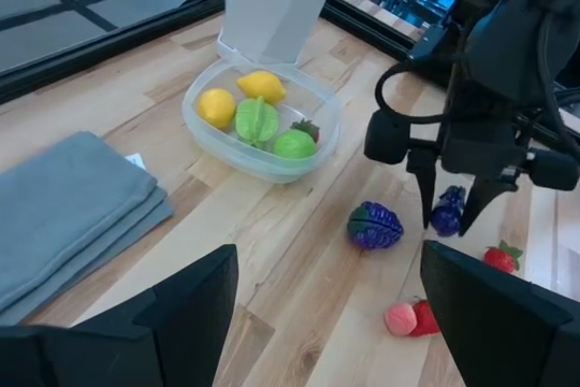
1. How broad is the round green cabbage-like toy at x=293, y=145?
46 millimetres
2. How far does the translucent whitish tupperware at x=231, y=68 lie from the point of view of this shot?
445 millimetres
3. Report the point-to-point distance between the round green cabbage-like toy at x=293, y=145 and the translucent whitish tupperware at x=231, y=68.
154 millimetres
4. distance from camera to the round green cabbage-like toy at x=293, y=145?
374 millimetres
